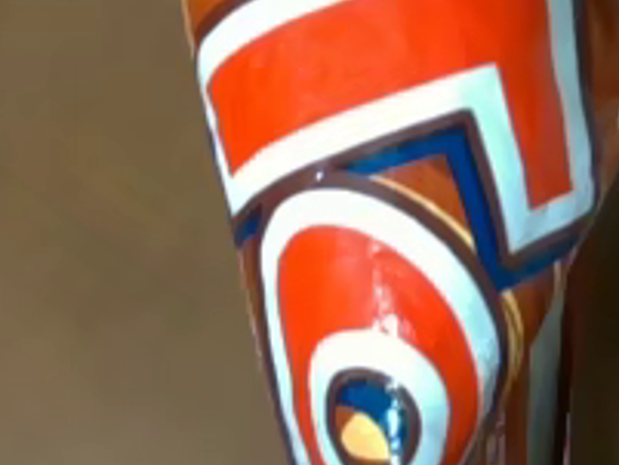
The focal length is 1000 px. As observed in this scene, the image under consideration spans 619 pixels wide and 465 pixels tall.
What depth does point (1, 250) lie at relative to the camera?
0.646ft

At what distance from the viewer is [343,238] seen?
7.6 cm

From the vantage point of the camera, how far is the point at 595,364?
181 millimetres

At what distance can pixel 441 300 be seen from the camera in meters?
0.07

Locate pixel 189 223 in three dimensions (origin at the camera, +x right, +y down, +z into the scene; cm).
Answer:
(-2.3, -0.1, 19.5)

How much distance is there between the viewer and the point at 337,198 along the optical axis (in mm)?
77

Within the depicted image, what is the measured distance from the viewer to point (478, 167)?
7.7 centimetres

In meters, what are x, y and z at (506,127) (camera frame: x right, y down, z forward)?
(0.016, -0.008, 0.079)

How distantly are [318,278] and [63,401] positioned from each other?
0.12 metres

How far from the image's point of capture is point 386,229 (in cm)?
7.6

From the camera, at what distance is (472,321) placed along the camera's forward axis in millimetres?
75

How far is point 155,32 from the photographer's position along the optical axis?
8.14 inches

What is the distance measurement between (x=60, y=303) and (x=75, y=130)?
0.113 ft

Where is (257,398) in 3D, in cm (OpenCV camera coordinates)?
(-0.9, 3.1, 18.5)
